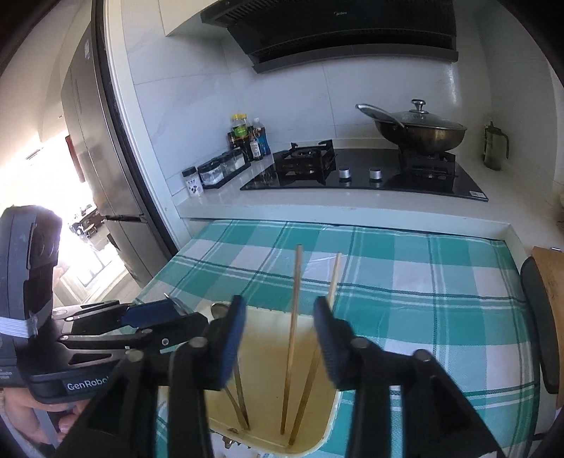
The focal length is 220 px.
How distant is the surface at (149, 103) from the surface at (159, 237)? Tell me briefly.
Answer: That's roughly 0.542m.
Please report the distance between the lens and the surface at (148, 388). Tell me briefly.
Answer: I'd say 0.060m.
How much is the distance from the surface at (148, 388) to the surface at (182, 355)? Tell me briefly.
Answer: Estimated: 0.022m.
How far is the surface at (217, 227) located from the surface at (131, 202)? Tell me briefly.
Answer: About 0.502m, straight-line.
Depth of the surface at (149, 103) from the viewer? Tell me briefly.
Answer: 0.543m from the camera.
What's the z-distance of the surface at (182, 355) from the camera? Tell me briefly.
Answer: 0.070m, roughly.
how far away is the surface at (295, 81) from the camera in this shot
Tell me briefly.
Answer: Roughly 0.790m.
